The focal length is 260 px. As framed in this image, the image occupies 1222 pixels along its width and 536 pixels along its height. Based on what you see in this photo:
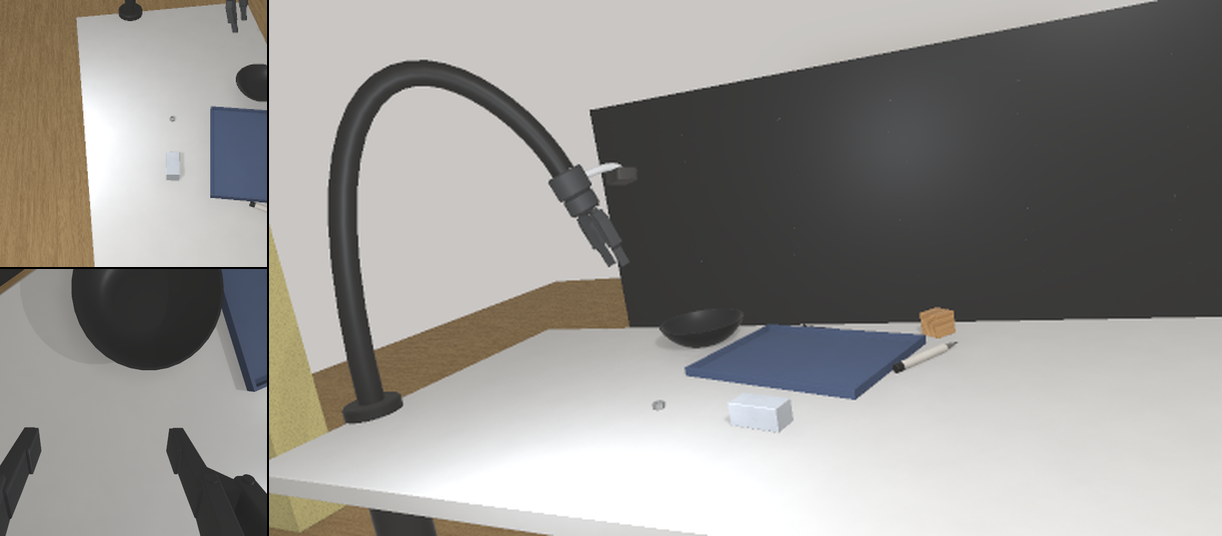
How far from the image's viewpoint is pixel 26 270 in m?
0.993

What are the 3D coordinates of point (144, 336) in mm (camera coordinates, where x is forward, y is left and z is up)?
(308, -12, 78)

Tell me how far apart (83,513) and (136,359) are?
0.204 metres

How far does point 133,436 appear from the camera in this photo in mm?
325

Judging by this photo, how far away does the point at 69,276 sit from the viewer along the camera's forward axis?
0.936 ft

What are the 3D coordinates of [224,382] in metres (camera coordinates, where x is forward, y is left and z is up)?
(0.343, -0.116, 0.025)

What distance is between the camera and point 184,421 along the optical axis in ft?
1.107

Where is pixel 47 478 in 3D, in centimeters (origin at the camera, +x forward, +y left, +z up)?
(30.9, 10.6, -9.4)

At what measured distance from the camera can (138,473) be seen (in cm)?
33.3

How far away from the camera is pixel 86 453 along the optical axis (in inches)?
12.41

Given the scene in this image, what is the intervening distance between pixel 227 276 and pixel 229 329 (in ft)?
0.206

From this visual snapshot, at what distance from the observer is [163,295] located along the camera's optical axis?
1.007 ft

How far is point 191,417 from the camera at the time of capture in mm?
339

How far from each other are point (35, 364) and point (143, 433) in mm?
154

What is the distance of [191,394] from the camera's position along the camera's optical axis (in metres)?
0.335
